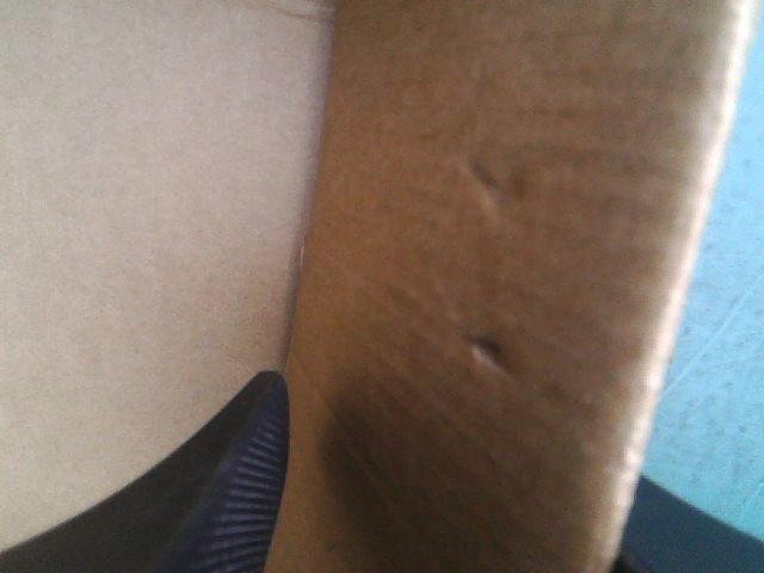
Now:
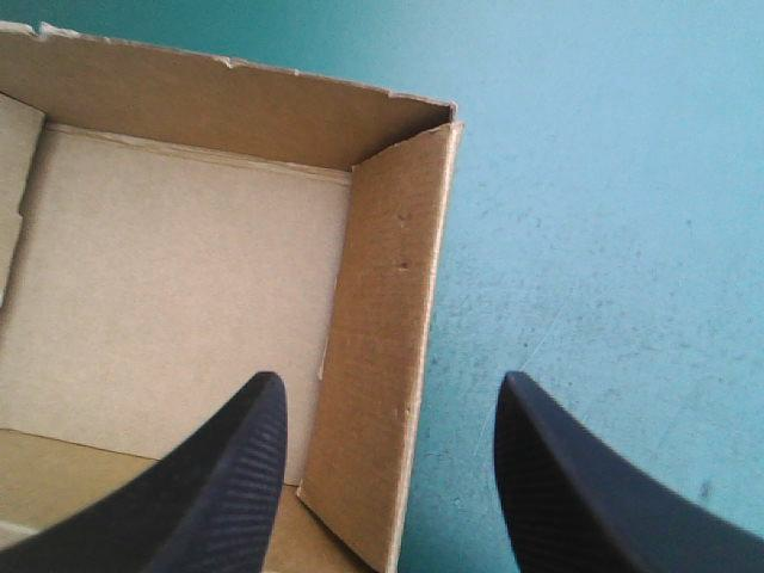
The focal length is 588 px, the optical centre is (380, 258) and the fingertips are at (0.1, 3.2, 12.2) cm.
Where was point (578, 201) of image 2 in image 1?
out of view
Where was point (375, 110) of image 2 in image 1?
out of view
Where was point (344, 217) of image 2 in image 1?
[315, 82]
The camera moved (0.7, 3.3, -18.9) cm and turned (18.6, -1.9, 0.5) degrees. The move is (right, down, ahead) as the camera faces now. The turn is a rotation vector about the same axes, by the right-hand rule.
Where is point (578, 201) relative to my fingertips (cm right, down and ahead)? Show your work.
Match in image 1: out of view, so can't triangulate
Depth: about 34.0 cm
Right of the camera = (x - centre x) * depth / focal length = (578 - 380) * 34.0 / 588 = 11.4 cm
Down from the camera = (y - centre y) * depth / focal length = (201 - 258) * 34.0 / 588 = -3.3 cm
From the fingertips = (right, down, depth) - fingertips = (11.4, -3.3, 34.0) - (0.1, 3.2, 12.2) = (11.3, -6.5, 21.8) cm
Between the fingers? no
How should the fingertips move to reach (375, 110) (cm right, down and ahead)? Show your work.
Match in image 1: out of view, so can't triangulate
Depth: about 25.3 cm
Right of the camera = (x - centre x) * depth / focal length = (375 - 380) * 25.3 / 588 = -0.2 cm
Down from the camera = (y - centre y) * depth / focal length = (110 - 258) * 25.3 / 588 = -6.4 cm
From the fingertips = (right, down, depth) - fingertips = (-0.2, -6.4, 25.3) - (0.1, 3.2, 12.2) = (-0.3, -9.6, 13.1) cm
Between the fingers? no
